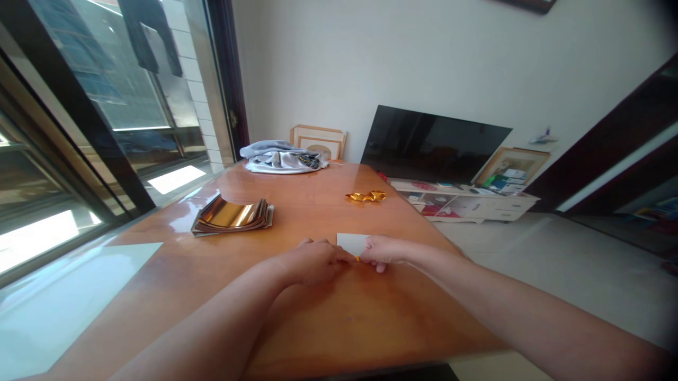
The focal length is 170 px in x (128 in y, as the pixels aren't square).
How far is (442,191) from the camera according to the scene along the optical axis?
171.9 centimetres

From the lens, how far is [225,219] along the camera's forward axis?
38.1cm

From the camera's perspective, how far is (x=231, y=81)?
1.008 m

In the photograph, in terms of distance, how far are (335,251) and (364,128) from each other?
141.1 cm

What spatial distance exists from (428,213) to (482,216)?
0.680 metres

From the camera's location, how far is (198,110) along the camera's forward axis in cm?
113.8

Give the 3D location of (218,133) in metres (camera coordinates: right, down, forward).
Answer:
(-0.875, -0.594, 1.213)

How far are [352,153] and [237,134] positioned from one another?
91.9 cm

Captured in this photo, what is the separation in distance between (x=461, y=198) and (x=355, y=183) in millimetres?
1560

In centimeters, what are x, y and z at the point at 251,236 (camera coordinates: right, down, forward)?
(-21.4, 13.2, 40.5)

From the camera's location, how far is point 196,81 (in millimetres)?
1008

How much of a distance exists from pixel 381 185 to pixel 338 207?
13.98 inches

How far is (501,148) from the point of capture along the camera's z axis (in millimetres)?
1747

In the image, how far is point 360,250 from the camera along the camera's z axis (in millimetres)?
396

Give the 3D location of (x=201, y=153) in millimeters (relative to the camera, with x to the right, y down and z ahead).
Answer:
(-2200, -869, 2669)

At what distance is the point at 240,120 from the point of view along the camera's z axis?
1192mm

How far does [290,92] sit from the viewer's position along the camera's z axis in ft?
4.569
